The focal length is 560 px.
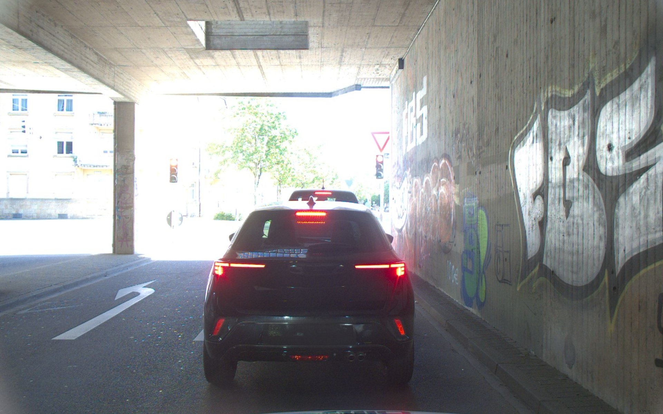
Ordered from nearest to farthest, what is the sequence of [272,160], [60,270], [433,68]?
[433,68], [60,270], [272,160]

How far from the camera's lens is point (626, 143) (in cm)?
400

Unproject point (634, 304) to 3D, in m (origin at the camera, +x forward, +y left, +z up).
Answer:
(3.88, -2.07, -0.67)

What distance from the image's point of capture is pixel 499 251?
6689mm

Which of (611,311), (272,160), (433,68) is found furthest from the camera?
(272,160)

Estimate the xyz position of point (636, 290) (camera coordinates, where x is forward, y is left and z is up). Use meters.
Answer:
(3.82, -2.06, -0.57)

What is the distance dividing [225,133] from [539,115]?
53.4 meters

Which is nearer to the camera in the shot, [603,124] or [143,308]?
[603,124]

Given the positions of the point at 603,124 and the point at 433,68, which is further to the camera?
the point at 433,68

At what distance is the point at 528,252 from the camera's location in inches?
229

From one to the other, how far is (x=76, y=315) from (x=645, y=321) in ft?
22.5

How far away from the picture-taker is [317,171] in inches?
3111

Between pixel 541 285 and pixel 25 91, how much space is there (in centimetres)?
1693

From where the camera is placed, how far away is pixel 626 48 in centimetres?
399

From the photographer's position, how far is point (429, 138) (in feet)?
34.9

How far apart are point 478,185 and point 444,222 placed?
201 cm

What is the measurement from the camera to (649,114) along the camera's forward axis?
12.2ft

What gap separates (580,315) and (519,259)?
1401 millimetres

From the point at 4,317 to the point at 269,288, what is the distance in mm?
5081

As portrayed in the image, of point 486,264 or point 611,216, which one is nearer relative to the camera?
point 611,216

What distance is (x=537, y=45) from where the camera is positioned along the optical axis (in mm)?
5628

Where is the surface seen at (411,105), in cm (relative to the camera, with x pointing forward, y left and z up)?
(1268, -169, 214)

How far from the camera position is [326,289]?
4317mm
